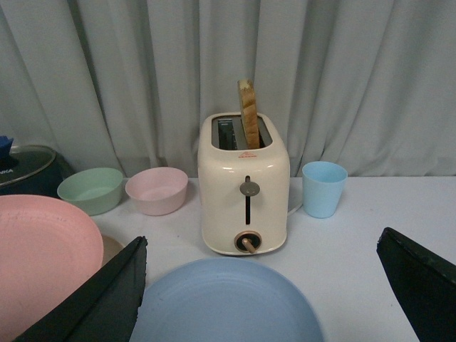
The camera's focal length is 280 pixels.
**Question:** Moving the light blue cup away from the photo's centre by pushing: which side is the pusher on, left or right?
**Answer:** left

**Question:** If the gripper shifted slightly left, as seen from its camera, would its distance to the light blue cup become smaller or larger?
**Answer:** larger

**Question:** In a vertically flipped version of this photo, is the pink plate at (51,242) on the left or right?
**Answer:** left

